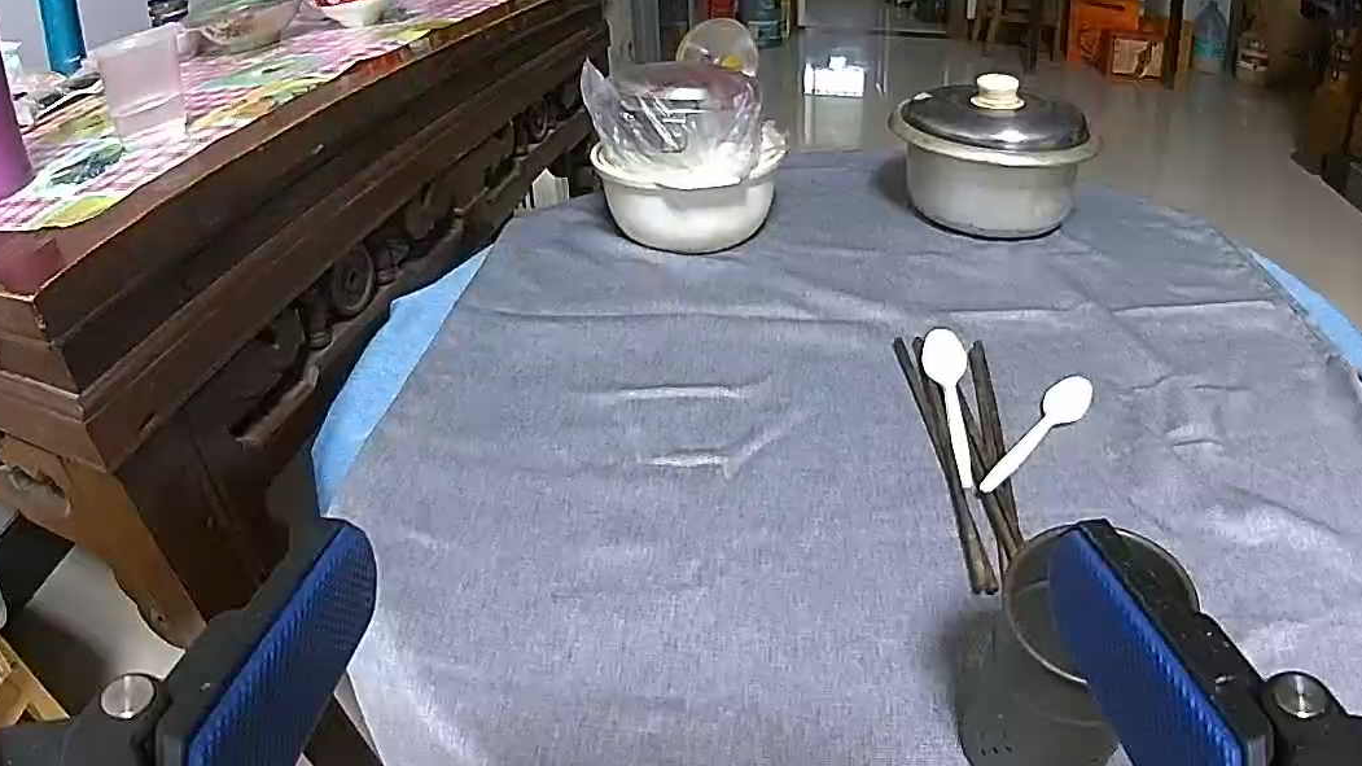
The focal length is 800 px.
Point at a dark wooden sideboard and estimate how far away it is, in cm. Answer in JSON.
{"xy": [121, 376], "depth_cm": 34.8}
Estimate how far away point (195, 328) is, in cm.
40.8
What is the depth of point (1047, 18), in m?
4.130
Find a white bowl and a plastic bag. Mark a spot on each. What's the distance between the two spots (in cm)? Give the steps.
White bowl: pixel (668, 218), depth ≈ 70.5 cm
Plastic bag: pixel (675, 123), depth ≈ 67.0 cm
Difference in the image plane ≈ 7.9 cm
Depth difference = 70.5 - 67.0 = 3.5 cm
Straight-line distance = √(difference in the image plane² + depth difference²) = √(7.9² + 3.5²) = 8.6 cm
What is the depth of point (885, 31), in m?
4.652
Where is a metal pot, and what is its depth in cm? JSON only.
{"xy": [999, 153], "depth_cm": 68.9}
